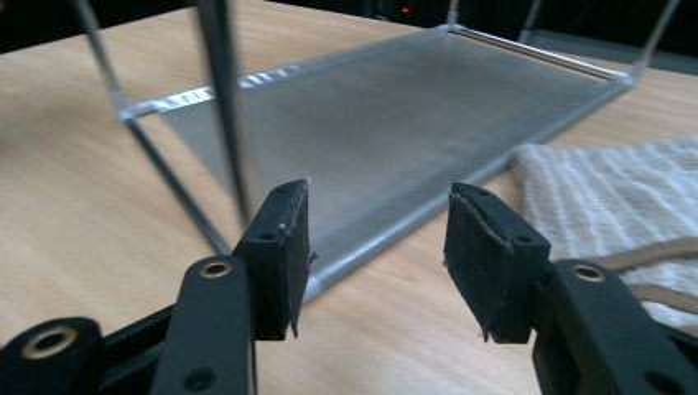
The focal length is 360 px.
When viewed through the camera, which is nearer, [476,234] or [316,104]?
[476,234]

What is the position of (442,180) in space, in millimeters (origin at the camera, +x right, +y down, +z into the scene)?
(70, -13, 266)

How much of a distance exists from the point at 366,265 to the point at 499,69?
354 millimetres

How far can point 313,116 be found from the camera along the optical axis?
1.105 ft

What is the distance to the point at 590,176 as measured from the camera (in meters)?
0.229

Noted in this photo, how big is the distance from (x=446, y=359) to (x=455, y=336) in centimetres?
1.3

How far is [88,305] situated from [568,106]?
43.2 centimetres

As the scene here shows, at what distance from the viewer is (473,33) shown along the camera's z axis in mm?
539

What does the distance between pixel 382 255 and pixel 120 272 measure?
147 millimetres

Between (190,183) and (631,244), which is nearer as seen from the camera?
(631,244)

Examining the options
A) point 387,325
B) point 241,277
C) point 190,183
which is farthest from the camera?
point 190,183

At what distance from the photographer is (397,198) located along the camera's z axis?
25.0cm

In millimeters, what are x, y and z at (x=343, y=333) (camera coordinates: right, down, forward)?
(-2, 66, 173)

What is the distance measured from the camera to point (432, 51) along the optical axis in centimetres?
48.3

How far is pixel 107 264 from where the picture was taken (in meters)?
0.201

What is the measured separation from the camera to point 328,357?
16.3 cm

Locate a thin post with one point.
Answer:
(224,99)

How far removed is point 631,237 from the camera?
183mm
